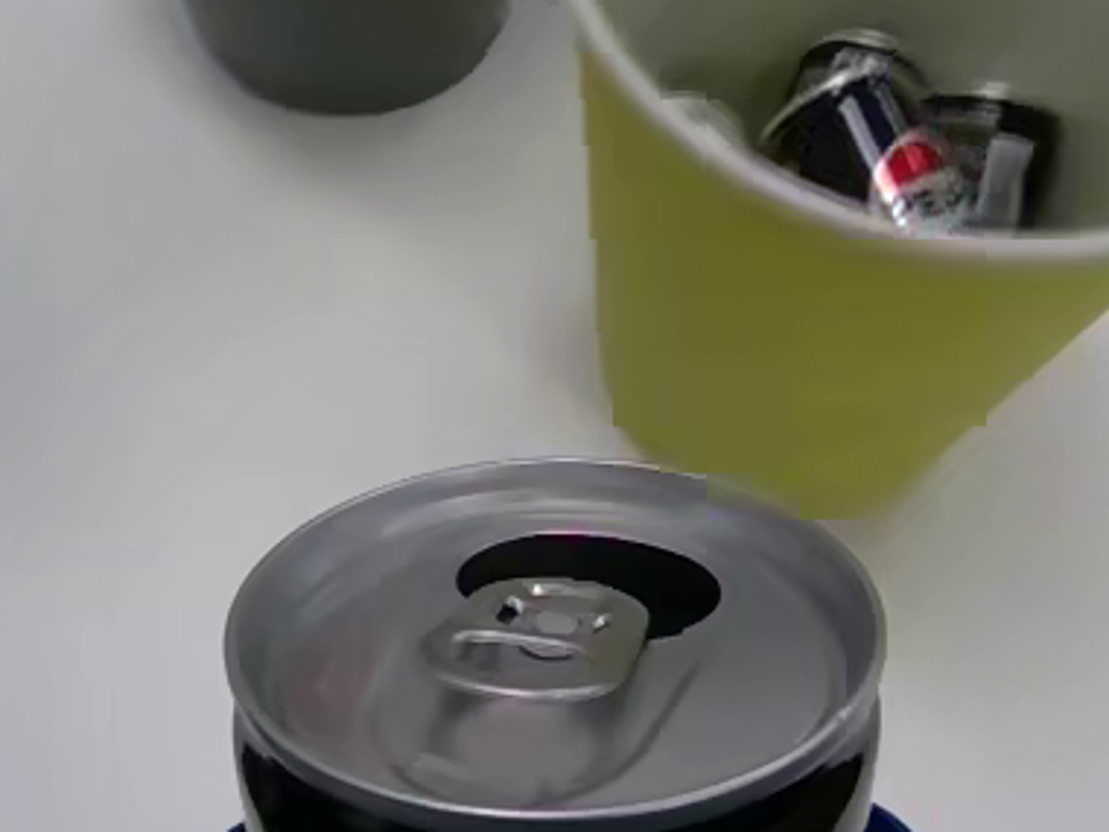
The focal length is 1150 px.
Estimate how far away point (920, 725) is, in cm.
42.9
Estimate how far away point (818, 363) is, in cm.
32.7
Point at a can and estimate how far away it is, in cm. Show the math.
Position in the image: (1005, 156)
Opposite edges: (980, 84), (1036, 219)
Span in the image = √((1036 − 980)² + (219 − 84)²) = 146 px
True span ≈ 5.5 cm
Depth = focal length × true span ÷ span in the image = 1150 × 5.5 ÷ 146 = 43.3 cm
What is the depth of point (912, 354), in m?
0.310
